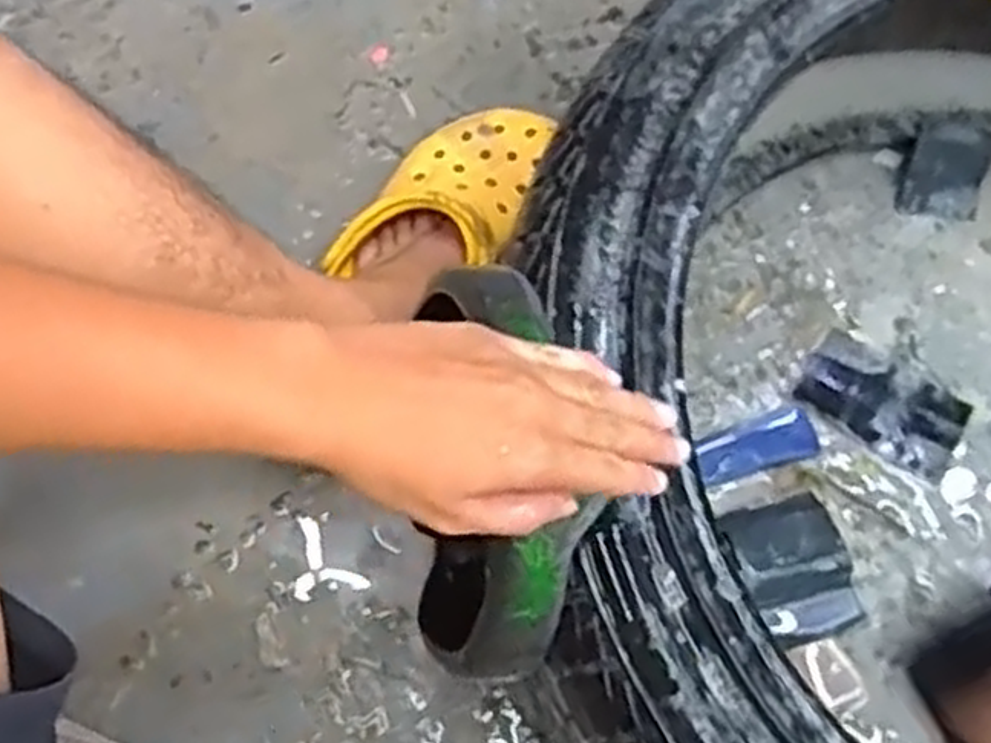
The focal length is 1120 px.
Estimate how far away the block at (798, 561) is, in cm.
74.3
